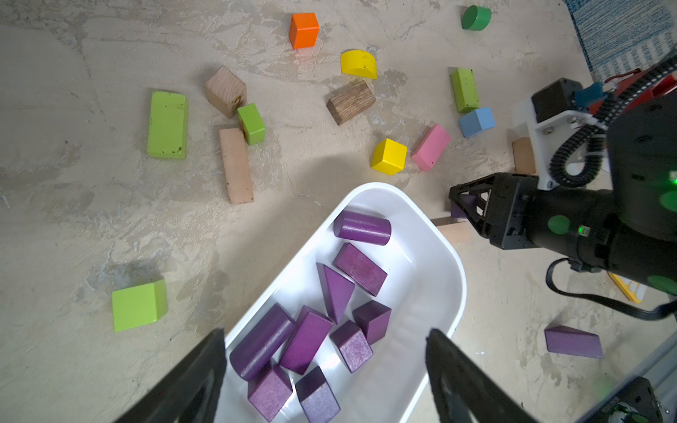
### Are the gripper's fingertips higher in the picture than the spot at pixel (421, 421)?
Yes.

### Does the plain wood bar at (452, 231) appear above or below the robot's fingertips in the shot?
The plain wood bar at (452, 231) appears above the robot's fingertips in the shot.

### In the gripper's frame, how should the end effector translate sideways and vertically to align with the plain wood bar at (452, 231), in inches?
Move 6.4 inches to the right and 3.1 inches down.

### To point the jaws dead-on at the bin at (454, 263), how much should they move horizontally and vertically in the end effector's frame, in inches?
The sideways and vertical offset from the gripper's axis to the bin at (454, 263) is 5.2 inches to the right and 2.9 inches down.

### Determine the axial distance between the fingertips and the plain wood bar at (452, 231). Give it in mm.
That'd be 197 millimeters.

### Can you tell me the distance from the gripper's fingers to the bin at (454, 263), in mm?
201 millimeters.

